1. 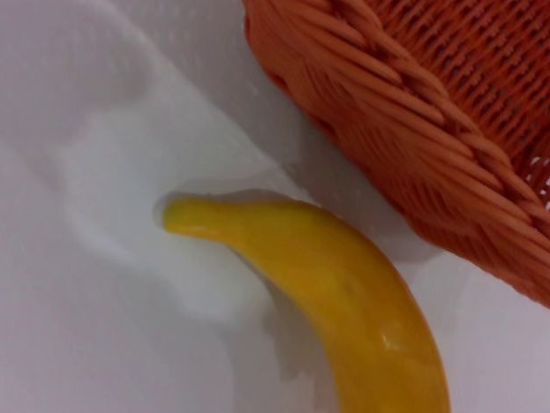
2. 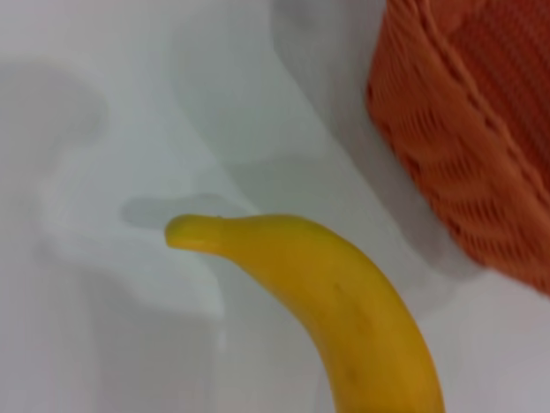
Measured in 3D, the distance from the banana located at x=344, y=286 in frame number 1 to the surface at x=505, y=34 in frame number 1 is 13.2cm.
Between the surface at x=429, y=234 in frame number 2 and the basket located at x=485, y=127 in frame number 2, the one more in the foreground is the basket located at x=485, y=127 in frame number 2.
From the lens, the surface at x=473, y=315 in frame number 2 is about 31.6cm away.
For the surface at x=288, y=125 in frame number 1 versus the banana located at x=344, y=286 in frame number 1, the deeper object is the surface at x=288, y=125 in frame number 1.
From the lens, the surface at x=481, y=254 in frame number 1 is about 16.7cm away.
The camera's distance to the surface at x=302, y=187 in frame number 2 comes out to 29.5cm.
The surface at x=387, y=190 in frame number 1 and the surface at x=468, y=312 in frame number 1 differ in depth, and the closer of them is the surface at x=387, y=190 in frame number 1.
